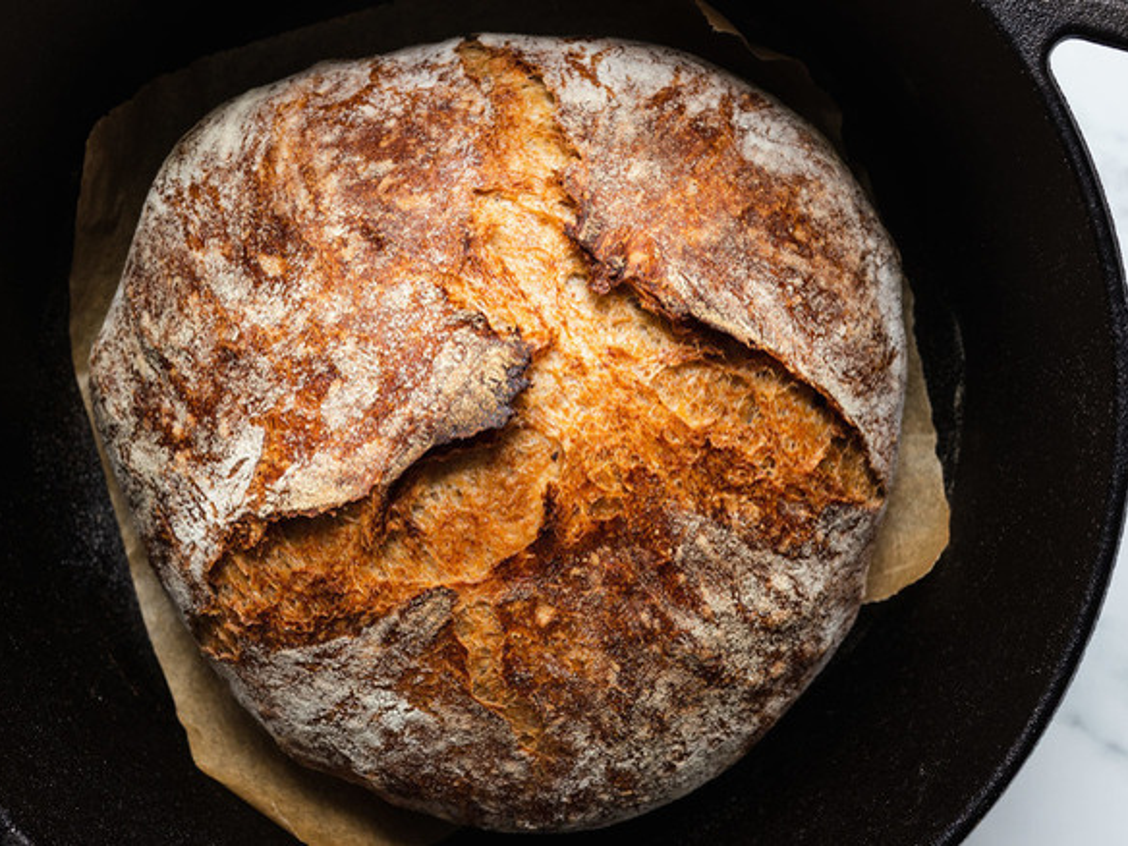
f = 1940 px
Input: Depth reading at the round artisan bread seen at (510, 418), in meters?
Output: Roughly 0.475m.
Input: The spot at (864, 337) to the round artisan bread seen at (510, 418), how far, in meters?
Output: Roughly 0.100m.
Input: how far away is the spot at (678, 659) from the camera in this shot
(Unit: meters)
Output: Roughly 0.500m.
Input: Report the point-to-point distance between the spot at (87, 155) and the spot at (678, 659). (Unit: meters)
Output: Roughly 0.223m.
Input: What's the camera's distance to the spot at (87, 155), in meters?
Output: Roughly 0.560m.
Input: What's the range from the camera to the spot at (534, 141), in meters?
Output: Roughly 0.496m.
